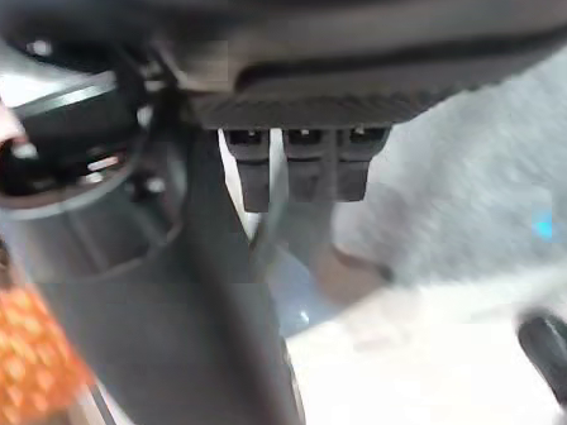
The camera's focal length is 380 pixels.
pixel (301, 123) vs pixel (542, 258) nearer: pixel (301, 123)
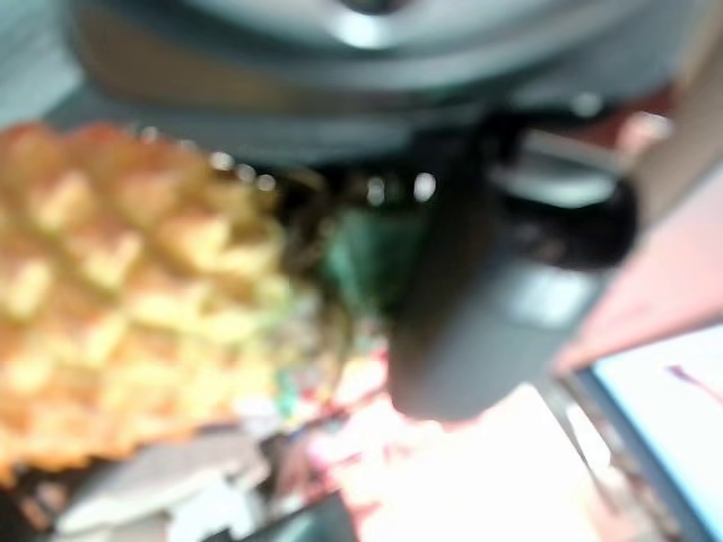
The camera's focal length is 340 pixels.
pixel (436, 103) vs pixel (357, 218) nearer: pixel (436, 103)
